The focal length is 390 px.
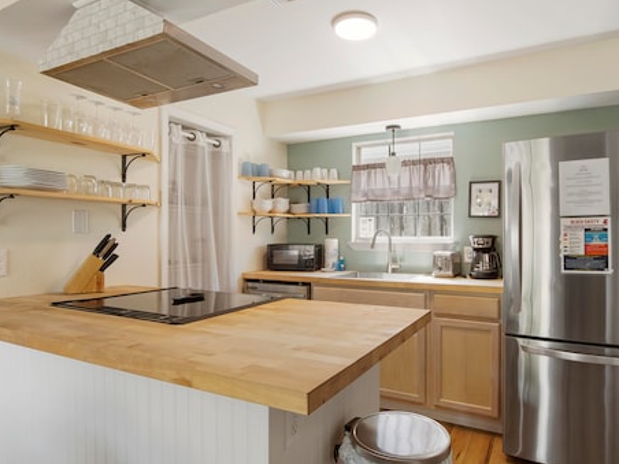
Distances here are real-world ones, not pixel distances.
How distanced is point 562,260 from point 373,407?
4.22 ft

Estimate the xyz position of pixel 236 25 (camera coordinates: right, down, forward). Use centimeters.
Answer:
(-41, -118, 227)

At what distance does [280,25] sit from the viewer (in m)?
2.24

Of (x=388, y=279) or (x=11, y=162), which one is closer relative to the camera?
(x=11, y=162)

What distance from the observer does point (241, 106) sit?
3359 millimetres

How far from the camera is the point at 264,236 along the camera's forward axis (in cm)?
365

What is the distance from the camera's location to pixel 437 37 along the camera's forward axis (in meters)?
2.31

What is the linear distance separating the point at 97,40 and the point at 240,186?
2.05m

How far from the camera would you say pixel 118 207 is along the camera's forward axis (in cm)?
236

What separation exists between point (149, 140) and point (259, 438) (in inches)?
79.1

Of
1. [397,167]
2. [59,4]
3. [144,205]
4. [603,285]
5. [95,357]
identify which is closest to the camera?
[95,357]

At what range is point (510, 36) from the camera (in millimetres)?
2256

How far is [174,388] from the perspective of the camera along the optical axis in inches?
44.8

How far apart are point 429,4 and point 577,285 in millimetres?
1622

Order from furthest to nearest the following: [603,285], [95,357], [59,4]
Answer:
1. [603,285]
2. [59,4]
3. [95,357]

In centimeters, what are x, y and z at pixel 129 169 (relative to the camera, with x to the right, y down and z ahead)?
(-107, -38, 243)

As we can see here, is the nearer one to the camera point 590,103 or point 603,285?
point 603,285

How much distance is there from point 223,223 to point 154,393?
2.08 metres

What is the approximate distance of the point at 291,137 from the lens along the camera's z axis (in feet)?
11.9

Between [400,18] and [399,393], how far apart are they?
93.4 inches

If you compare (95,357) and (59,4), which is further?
(59,4)

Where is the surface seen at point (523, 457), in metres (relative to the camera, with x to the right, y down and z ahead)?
(1.19, 1.25, 2.10)

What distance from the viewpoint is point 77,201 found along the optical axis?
2.16 metres
